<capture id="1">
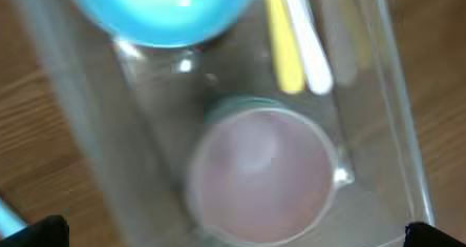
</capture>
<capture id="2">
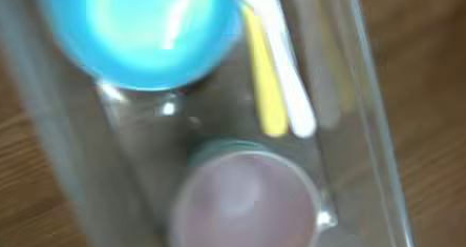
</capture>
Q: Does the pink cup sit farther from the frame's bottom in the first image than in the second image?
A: yes
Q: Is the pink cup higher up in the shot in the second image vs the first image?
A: no
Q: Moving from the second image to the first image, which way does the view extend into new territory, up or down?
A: down
